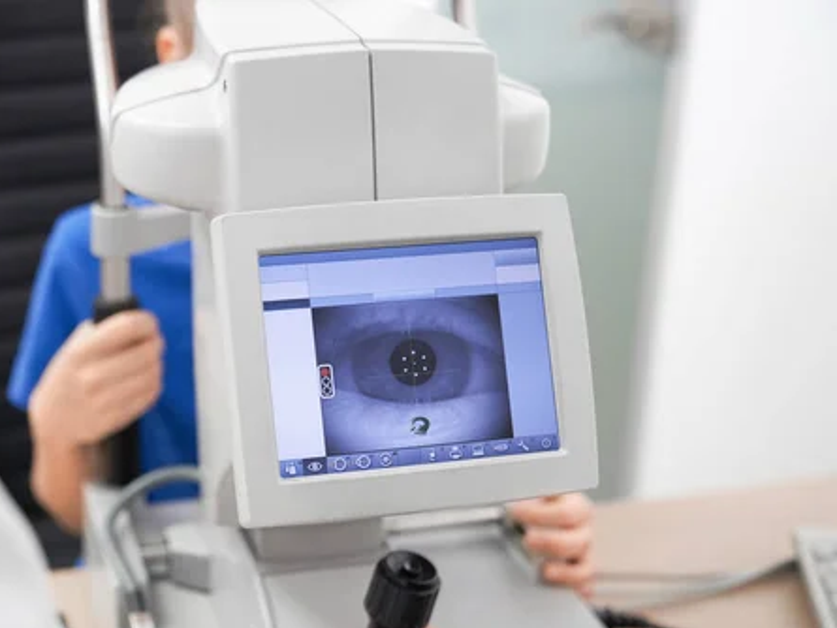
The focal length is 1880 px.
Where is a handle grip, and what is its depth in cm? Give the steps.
Location: (126, 439)
Edges: (113, 301), (121, 486)
Size in pixels = sqrt((121 - 113)**2 + (486 - 301)**2) = 185 px
Real size ~ 12.7 cm
Depth = focal length * real size / size in pixels = 1880 * 12.7 / 185 = 129.1 cm
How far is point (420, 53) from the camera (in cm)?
96.2
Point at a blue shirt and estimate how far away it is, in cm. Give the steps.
Location: (76, 307)
Edges: (53, 228), (196, 491)
Size in pixels = sqrt((196 - 53)**2 + (491 - 228)**2) = 299 px
Real size ~ 22.4 cm
Depth = focal length * real size / size in pixels = 1880 * 22.4 / 299 = 140.8 cm
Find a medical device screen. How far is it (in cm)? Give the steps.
Location: (407, 356)
Edges: (271, 363), (546, 348)
Size in pixels = sqrt((546 - 271)**2 + (363 - 348)**2) = 275 px
Real size ~ 14.1 cm
Depth = focal length * real size / size in pixels = 1880 * 14.1 / 275 = 96.4 cm
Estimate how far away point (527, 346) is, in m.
0.974
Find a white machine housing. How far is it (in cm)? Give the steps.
Location: (422, 478)
Edges: (226, 373), (584, 343)
Size in pixels = sqrt((584 - 226)**2 + (373 - 343)**2) = 359 px
Real size ~ 18.3 cm
Depth = focal length * real size / size in pixels = 1880 * 18.3 / 359 = 95.8 cm
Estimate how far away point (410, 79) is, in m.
0.962
